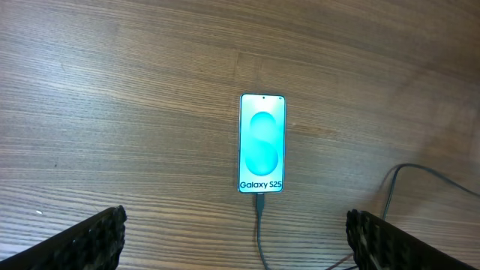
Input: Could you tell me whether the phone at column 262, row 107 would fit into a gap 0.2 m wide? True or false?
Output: true
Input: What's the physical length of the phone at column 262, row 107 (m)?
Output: about 0.144 m
